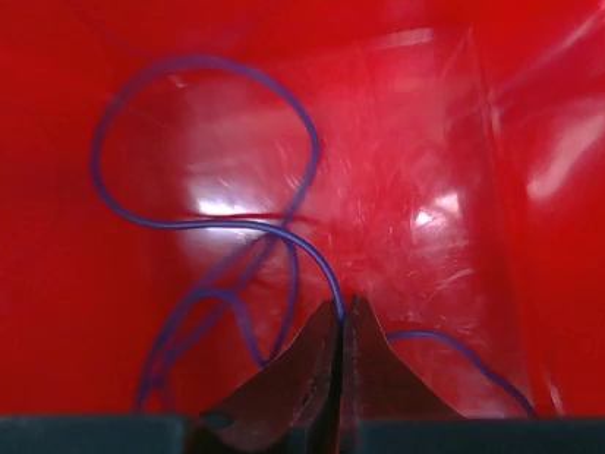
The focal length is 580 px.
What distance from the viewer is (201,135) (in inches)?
6.33

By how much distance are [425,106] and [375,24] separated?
2.7 cm

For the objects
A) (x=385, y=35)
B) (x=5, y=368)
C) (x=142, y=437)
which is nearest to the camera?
(x=142, y=437)

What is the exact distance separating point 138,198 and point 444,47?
0.298 feet

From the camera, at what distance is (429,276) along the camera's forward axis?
0.157m

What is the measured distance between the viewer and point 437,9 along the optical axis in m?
0.135

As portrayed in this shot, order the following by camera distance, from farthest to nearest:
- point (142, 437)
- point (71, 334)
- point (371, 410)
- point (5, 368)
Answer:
point (71, 334)
point (5, 368)
point (371, 410)
point (142, 437)

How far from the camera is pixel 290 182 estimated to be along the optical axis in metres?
0.159

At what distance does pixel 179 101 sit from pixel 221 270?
4.7cm

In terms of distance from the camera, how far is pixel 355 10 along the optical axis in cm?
12.8

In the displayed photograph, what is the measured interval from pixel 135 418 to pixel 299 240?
0.406 ft

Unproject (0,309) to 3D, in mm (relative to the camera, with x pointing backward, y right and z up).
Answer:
(-105, -52, -14)

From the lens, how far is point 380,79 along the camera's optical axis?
0.507 ft

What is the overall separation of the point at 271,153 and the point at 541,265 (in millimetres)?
76

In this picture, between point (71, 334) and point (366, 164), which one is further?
point (366, 164)

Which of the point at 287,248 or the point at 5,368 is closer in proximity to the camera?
the point at 5,368

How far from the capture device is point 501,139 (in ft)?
0.478

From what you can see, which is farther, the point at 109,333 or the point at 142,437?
the point at 109,333

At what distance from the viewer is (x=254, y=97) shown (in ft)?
0.520

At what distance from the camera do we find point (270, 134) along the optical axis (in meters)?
0.159

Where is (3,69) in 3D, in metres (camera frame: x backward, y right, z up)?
(-0.115, -0.056, 0.030)

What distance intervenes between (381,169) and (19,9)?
90mm

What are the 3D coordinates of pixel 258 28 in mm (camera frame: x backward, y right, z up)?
(-131, -10, 44)
